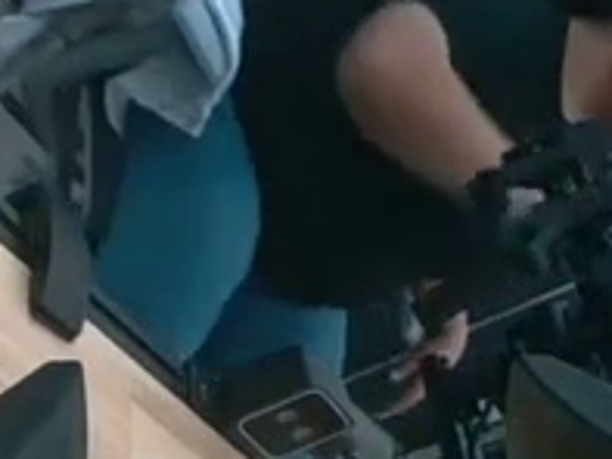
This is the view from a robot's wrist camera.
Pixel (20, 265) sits 35.1 centimeters from the camera.
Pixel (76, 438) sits 9.3 centimeters from the camera.
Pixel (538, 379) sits 10.1 centimeters from the camera.
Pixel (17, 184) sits 36.6 centimeters from the camera.
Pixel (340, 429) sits 47.4 centimeters from the camera.
